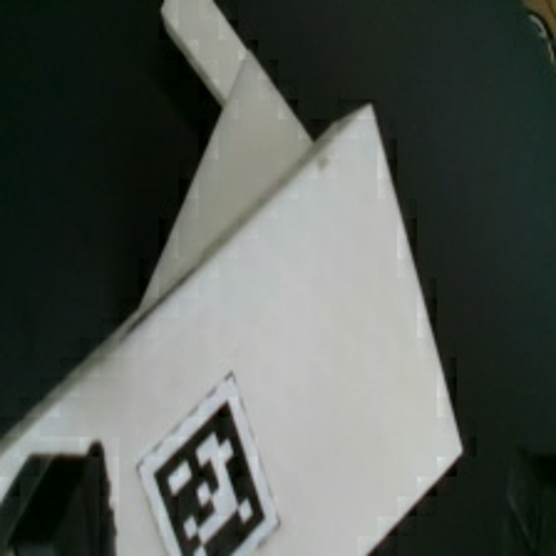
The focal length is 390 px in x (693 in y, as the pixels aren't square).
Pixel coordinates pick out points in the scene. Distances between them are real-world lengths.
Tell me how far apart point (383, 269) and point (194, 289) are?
0.148ft

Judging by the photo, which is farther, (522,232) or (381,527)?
(522,232)

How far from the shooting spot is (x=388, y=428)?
0.322ft

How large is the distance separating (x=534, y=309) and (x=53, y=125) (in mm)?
338

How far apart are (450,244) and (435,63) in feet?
0.24

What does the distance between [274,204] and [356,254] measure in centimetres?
2.1

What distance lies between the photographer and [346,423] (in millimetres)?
96

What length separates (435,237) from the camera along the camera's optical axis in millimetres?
279

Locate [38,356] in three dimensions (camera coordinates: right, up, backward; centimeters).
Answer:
(-14.8, -2.8, -23.8)

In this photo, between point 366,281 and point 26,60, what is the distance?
22.5 centimetres

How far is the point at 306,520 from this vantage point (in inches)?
3.78

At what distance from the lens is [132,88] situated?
0.24m

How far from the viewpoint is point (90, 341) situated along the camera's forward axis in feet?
0.80

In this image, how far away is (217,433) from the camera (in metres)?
0.09

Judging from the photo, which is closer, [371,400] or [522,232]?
[371,400]

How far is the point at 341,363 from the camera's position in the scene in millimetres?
95

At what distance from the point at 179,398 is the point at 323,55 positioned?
20.0 cm

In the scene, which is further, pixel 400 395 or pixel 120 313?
pixel 120 313

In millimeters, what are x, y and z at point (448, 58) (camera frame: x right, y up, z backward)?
(115, 84, -272)

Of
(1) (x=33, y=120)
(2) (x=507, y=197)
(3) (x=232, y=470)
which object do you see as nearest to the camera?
(3) (x=232, y=470)

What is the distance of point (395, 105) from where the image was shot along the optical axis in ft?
0.88

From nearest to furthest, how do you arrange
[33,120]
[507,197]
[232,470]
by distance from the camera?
[232,470], [33,120], [507,197]

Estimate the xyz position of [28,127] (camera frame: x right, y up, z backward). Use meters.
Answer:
(-0.148, 0.048, -0.230)
